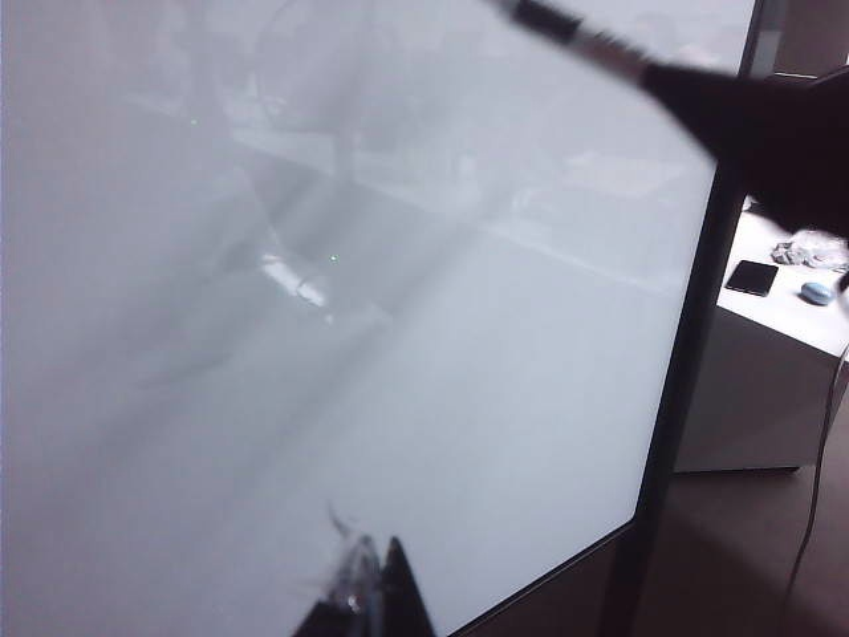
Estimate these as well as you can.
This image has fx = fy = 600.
**Question:** Does the whiteboard seen at (349, 258) appear on the left or right relative to the tool tip?
1) left
2) right
**Answer:** 1)

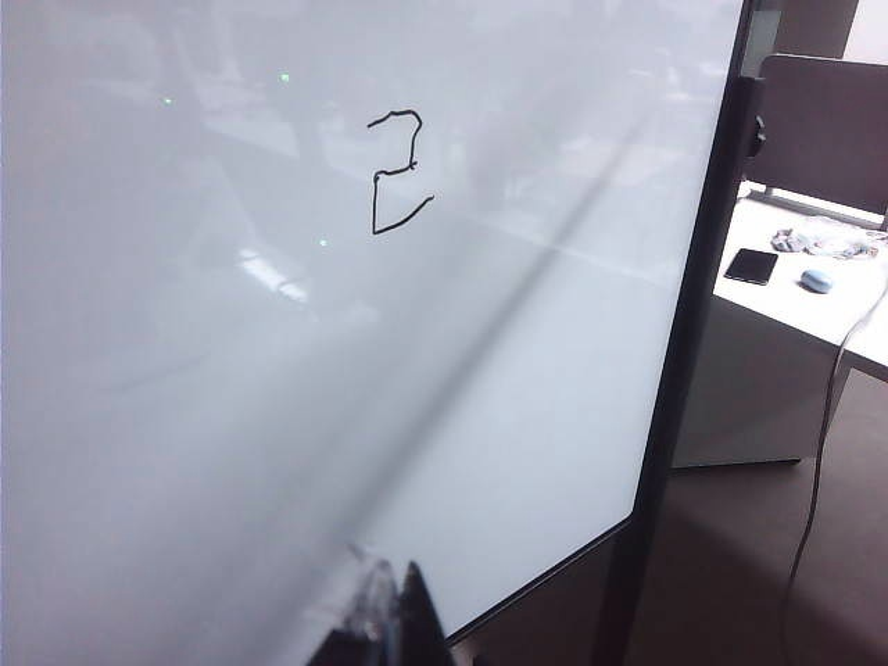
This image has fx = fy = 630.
**Question:** Does the whiteboard seen at (267, 371) appear on the left or right relative to the tool tip?
1) left
2) right
**Answer:** 1)

